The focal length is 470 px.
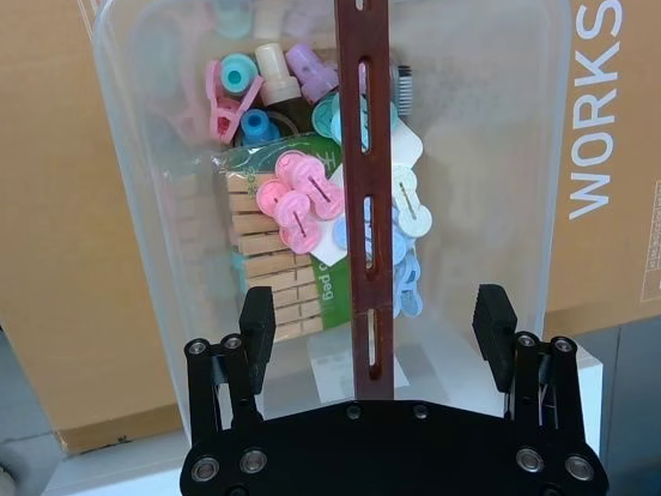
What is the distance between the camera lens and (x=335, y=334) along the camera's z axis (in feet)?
1.193

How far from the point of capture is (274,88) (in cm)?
30.5

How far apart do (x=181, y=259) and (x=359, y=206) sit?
19.1 centimetres

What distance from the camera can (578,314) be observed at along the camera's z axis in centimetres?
43.9

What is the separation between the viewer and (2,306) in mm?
353

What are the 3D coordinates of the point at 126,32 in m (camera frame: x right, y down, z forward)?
(-0.077, -0.081, 0.178)

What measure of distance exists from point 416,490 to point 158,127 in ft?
0.910

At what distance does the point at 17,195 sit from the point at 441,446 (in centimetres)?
33.7

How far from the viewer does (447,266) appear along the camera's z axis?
39.0 centimetres

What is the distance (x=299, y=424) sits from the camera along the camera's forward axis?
11.9cm

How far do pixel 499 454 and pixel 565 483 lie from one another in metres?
0.015

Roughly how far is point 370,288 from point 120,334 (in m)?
0.260

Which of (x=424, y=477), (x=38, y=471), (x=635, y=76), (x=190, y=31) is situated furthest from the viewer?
(x=38, y=471)

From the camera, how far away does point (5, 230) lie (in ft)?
1.100

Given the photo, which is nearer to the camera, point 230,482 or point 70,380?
point 230,482

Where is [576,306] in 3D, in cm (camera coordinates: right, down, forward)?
(23.2, 5.5, 43.5)

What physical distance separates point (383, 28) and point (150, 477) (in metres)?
0.386

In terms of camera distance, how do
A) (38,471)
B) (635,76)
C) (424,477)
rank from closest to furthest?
1. (424,477)
2. (635,76)
3. (38,471)

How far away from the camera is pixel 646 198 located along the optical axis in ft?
1.331

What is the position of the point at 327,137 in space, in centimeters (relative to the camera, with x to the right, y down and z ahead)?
(-0.2, -7.5, 31.8)

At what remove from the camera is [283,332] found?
34.8cm

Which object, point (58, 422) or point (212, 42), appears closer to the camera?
point (212, 42)
